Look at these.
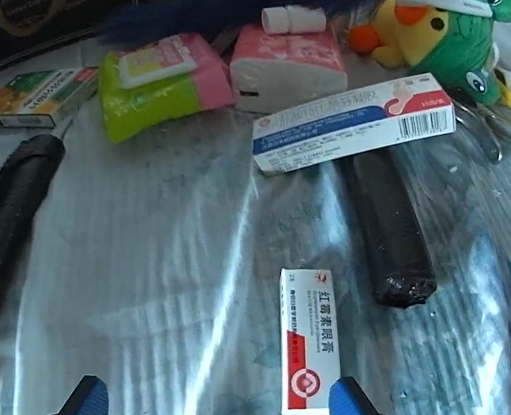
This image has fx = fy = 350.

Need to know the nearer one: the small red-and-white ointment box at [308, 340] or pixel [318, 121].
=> The nearer one is the small red-and-white ointment box at [308, 340].
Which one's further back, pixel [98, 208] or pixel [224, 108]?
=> It's pixel [224, 108].
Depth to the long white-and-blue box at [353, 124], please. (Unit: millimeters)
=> It's about 207 millimeters away.
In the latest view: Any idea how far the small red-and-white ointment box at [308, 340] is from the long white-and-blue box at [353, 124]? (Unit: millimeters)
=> Estimated: 131 millimeters.
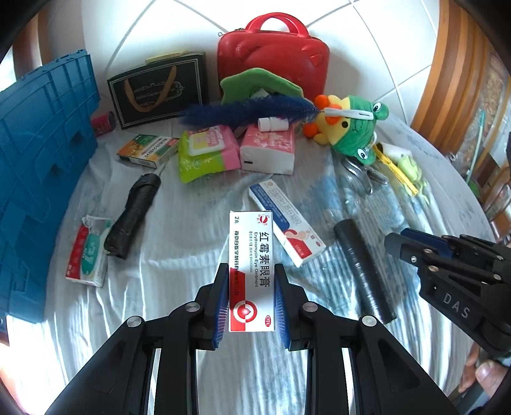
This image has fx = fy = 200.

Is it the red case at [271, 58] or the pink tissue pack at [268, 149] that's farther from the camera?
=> Looks like the red case.
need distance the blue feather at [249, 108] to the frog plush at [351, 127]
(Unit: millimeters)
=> Roughly 192 millimeters in a straight line.
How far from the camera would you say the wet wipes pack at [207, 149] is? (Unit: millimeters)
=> Looks like 312 millimeters.
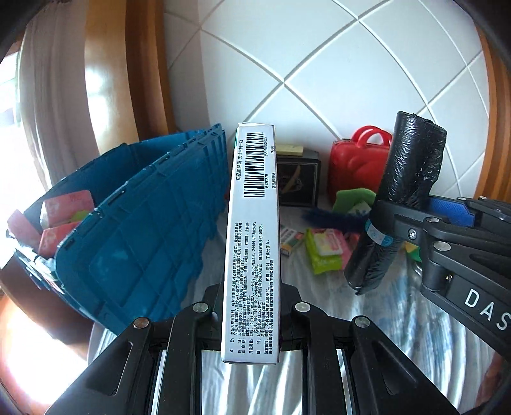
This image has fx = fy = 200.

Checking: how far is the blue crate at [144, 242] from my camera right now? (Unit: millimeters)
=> 215 millimeters, roughly.
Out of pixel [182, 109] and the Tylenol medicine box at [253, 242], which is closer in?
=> The Tylenol medicine box at [253, 242] is the nearer one.
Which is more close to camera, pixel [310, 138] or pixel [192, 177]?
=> Pixel [192, 177] is in front.
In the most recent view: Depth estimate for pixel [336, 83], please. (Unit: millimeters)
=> Somewhere near 528 millimeters.
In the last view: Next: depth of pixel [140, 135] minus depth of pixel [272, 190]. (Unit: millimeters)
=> By about 544 millimeters.
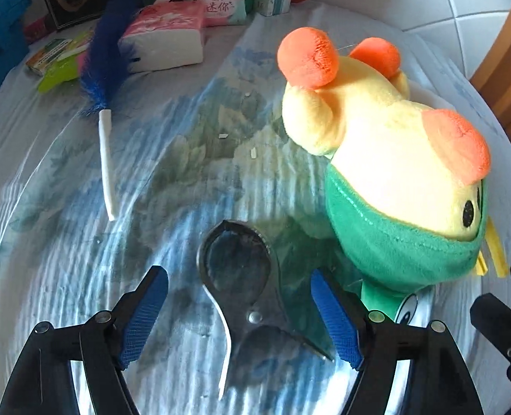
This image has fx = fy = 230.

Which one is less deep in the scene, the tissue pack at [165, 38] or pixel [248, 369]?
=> Pixel [248, 369] is nearer.
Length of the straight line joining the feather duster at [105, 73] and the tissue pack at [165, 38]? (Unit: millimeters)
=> Close to 72 millimeters.
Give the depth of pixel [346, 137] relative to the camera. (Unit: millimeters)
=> I'd estimate 111 millimeters.
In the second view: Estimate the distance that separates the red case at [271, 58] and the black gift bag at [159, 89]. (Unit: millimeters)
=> roughly 300 millimeters
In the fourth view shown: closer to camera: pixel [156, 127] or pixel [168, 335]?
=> Pixel [168, 335] is closer to the camera.
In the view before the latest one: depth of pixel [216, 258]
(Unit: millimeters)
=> About 515 millimeters.
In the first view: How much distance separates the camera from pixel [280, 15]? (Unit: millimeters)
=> Somewhere near 267 millimeters.
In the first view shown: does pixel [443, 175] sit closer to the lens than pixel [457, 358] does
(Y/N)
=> N
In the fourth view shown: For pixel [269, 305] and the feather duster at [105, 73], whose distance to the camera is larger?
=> Farther: the feather duster at [105, 73]
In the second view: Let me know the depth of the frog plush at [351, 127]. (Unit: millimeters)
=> The frog plush at [351, 127] sits about 289 millimeters away.
